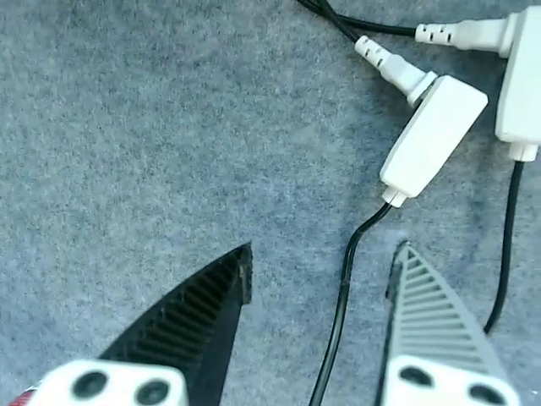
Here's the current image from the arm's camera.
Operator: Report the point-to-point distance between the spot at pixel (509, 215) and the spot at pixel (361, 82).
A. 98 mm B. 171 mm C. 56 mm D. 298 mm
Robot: A
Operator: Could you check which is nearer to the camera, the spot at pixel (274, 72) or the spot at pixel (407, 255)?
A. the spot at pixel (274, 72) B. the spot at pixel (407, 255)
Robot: B
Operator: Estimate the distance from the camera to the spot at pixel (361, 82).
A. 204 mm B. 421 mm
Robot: A
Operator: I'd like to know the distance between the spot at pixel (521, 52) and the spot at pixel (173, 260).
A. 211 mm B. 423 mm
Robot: A
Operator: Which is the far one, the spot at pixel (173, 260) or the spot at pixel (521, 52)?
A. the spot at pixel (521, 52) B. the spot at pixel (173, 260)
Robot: B
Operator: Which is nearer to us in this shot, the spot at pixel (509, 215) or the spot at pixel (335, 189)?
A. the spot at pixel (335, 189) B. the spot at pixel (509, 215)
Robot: B
